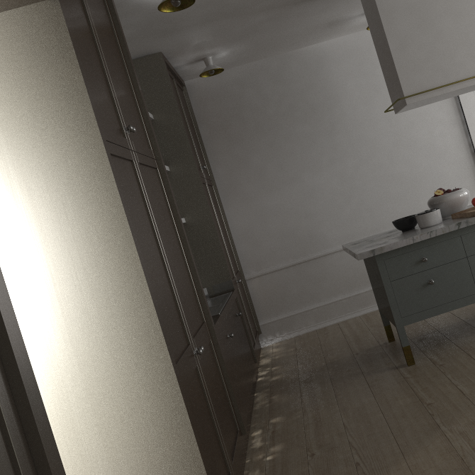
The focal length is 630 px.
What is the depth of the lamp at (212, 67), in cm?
487.5
